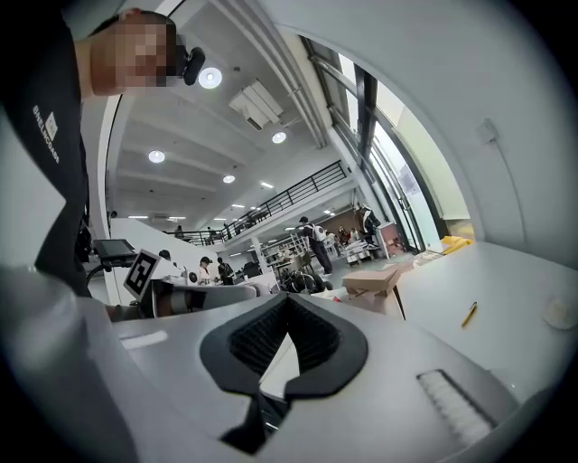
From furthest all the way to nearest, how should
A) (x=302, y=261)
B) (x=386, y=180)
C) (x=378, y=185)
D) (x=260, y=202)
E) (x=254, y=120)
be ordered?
(x=260, y=202)
(x=302, y=261)
(x=254, y=120)
(x=378, y=185)
(x=386, y=180)

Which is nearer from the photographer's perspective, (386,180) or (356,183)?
(386,180)

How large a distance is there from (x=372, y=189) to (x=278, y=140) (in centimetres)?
368.5

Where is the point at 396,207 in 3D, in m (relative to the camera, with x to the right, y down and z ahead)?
(2.287, -0.409, 2.422)

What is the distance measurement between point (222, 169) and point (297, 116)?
371.0 centimetres

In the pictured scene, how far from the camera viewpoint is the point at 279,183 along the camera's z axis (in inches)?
228.91

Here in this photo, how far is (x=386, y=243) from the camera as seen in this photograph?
2.802 m

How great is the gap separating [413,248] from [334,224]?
11.238 feet

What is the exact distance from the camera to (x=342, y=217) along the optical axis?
213.28 inches

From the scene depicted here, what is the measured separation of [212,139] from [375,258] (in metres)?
6.309

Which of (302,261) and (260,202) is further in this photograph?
(260,202)

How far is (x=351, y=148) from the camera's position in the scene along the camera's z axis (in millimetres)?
3713

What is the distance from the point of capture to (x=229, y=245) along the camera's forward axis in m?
6.537

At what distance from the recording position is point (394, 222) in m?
2.766

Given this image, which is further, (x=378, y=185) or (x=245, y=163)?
(x=245, y=163)

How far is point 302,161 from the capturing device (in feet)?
17.719

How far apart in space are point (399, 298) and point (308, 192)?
5.228 meters

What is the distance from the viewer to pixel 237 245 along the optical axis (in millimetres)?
6481

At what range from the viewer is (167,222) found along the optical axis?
606.3 centimetres

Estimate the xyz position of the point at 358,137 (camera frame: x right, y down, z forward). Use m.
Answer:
(1.440, -1.814, 2.315)

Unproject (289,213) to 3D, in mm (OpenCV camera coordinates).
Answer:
(48, -533, 5495)

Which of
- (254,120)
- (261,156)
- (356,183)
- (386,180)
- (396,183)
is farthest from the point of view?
(261,156)

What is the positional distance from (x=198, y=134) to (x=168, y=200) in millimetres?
3598
